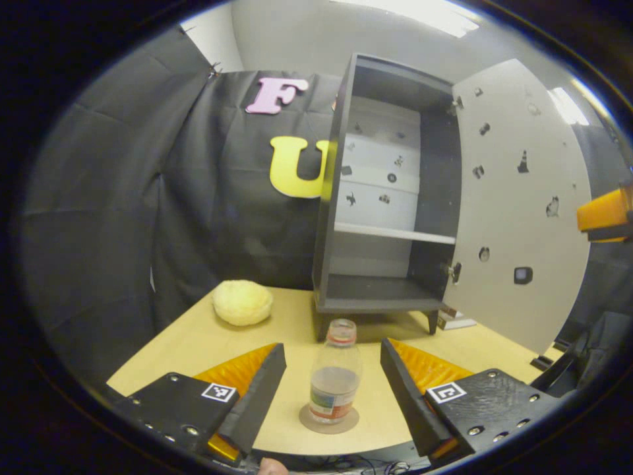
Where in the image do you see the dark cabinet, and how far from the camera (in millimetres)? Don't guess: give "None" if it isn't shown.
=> (388, 198), 736 mm
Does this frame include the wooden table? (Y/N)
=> Y
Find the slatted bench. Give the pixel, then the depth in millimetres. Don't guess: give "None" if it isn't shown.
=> None
